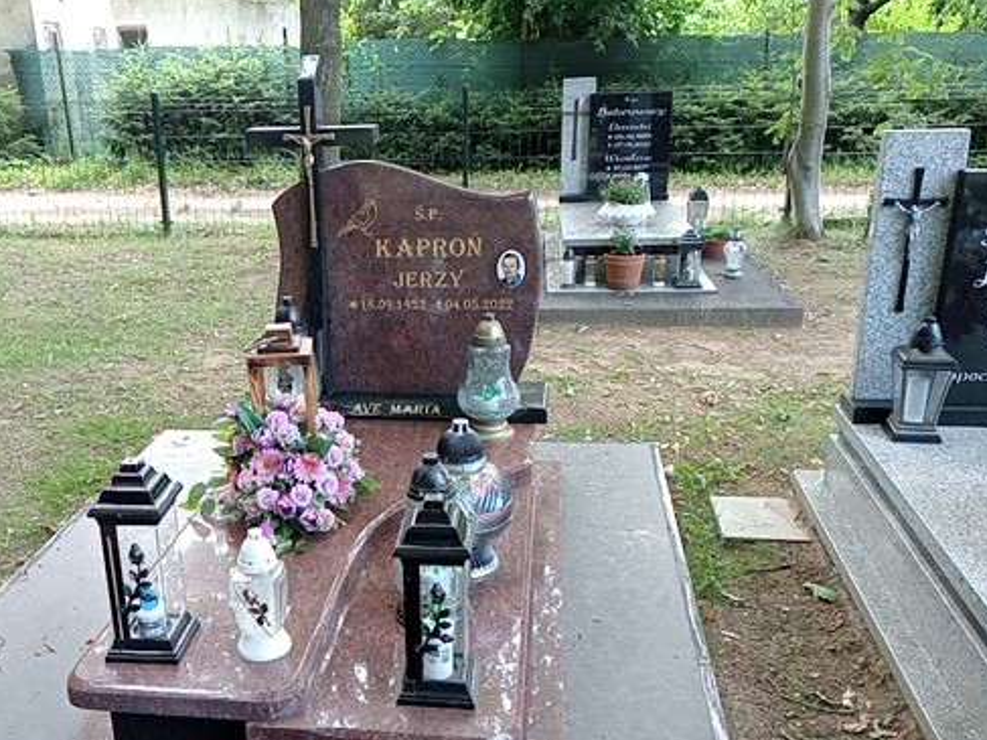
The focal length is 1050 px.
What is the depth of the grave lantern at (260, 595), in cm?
204.5
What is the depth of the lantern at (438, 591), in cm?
194.2
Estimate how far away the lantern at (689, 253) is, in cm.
574.9
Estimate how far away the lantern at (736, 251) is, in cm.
601.1
